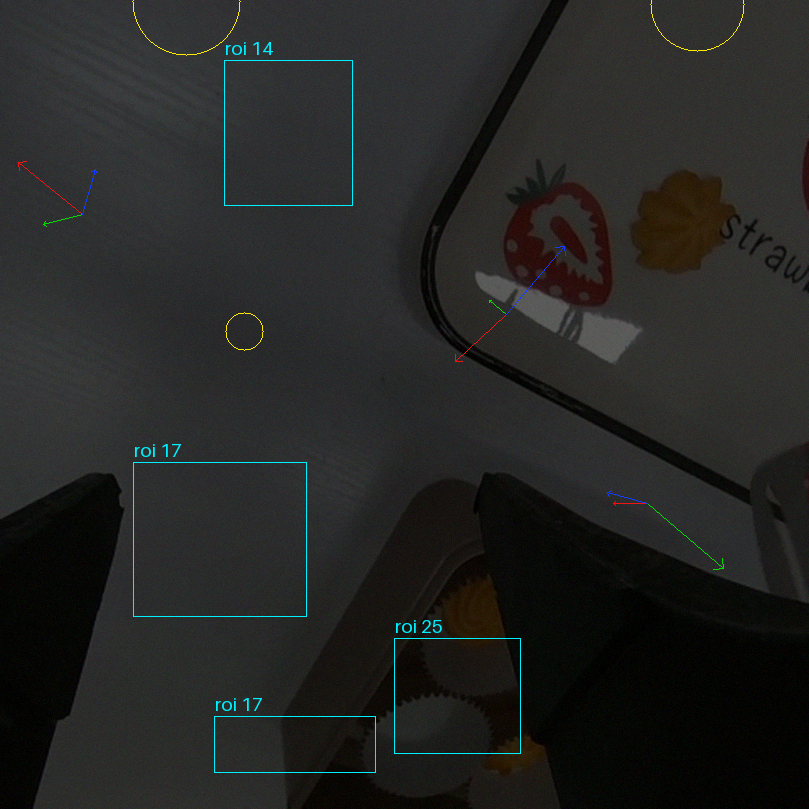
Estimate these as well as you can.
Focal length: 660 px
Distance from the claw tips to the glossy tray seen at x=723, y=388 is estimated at 10.4 in.
